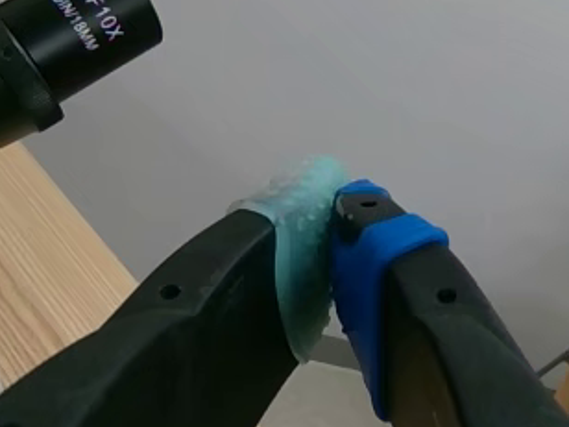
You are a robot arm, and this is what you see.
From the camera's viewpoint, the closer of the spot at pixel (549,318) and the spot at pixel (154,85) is the spot at pixel (154,85).
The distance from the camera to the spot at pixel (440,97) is 1126 mm.
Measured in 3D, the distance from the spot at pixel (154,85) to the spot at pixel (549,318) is 879 mm.
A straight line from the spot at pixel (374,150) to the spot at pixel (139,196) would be 413 mm long.
